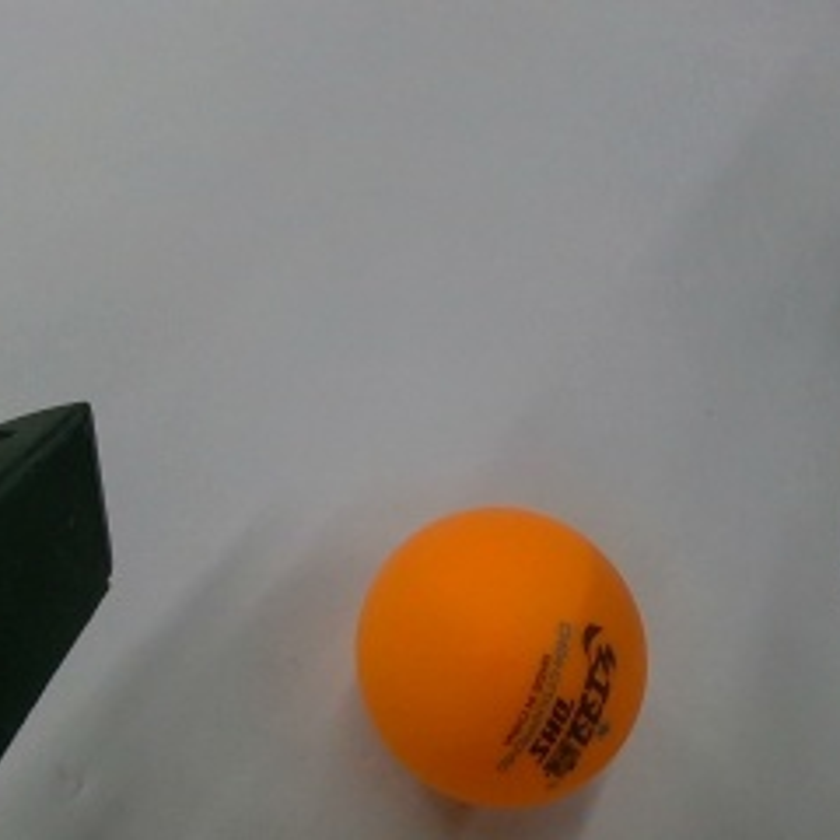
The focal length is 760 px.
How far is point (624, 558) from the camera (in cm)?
14.4
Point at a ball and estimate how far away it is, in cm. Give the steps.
Position in the image: (502, 659)
Endpoints: (358, 658), (645, 658)
Span in pixels = 645 - 358 = 287 px
Actual span ≈ 3.7 cm
Distance = focal length * actual span / span in pixels = 760 * 3.7 / 287 = 9.8 cm
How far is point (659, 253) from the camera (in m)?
0.197
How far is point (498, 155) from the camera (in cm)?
21.1
